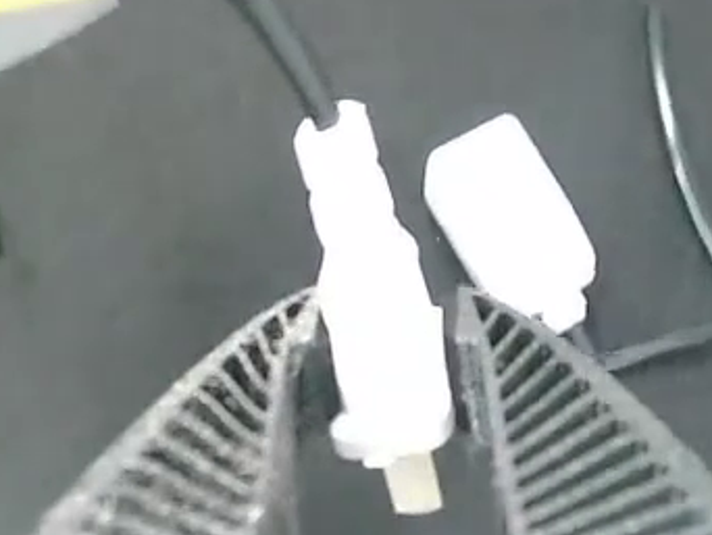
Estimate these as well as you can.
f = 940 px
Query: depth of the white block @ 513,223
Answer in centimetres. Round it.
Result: about 24 cm
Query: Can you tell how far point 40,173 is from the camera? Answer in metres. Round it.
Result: about 0.27 m
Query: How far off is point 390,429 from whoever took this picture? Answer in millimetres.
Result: about 122 mm
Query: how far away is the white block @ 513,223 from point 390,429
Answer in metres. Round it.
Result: about 0.13 m
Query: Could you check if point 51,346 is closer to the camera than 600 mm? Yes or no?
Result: yes
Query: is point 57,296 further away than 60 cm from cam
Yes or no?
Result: no
